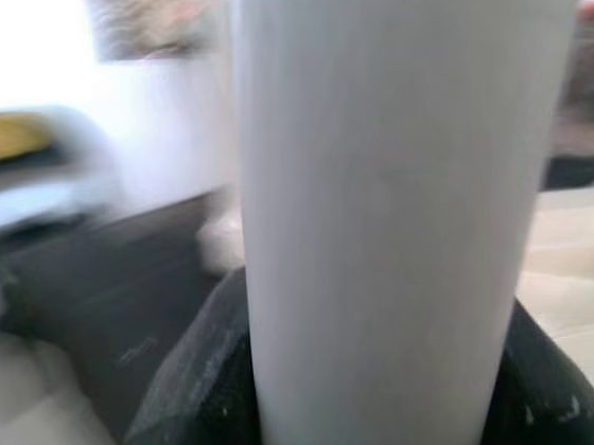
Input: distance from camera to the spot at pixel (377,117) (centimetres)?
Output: approximately 5.1 cm
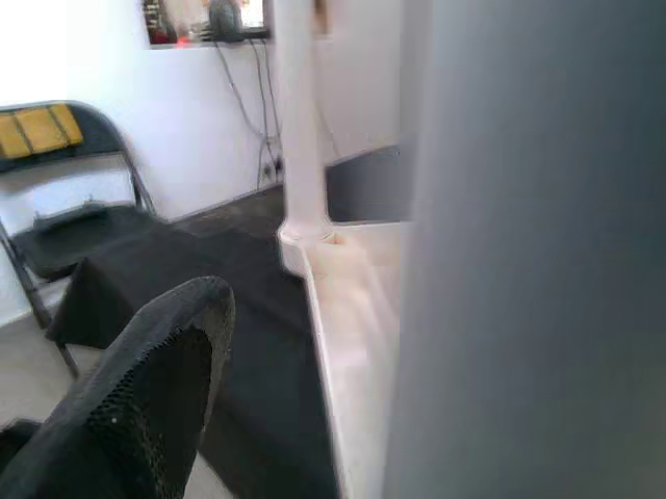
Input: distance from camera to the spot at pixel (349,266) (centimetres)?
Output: approximately 36.3 cm
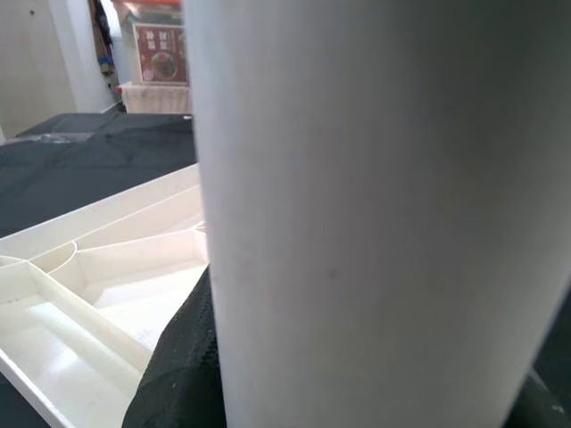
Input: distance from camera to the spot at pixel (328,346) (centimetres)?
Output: approximately 5.9 cm
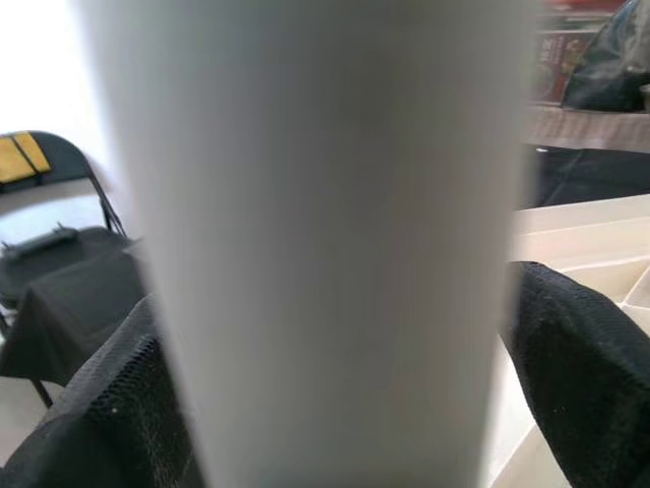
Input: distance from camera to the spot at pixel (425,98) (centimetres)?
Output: approximately 6.2 cm
